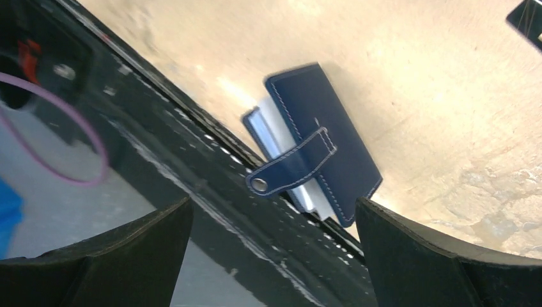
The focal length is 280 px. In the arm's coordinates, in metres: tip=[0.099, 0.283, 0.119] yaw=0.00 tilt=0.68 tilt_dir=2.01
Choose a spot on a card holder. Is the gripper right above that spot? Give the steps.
Card holder: pixel (326, 158)
Where the gripper would land: (285, 192)
Gap right in the image ≈ 0.021 m
Gap up in the image ≈ 0.019 m
Image right, in the arm's axes = (cos(yaw), sin(yaw)) = (cos(0.00), sin(0.00)) = (1.000, 0.000)
Image up, in the arm's axes = (-sin(yaw), cos(yaw)) = (0.000, 1.000)
Move = gap right × image right + gap up × image up = 0.021 × (1.000, 0.000) + 0.019 × (0.000, 1.000) = (0.021, 0.019) m
Target = tip + move = (0.099, 0.283) + (0.021, 0.019) = (0.120, 0.302) m
Distance to move = √(0.021² + 0.019²) = 0.028 m
Lined up (within 0.02 m)? 0.028 ≥ 0.02, so no
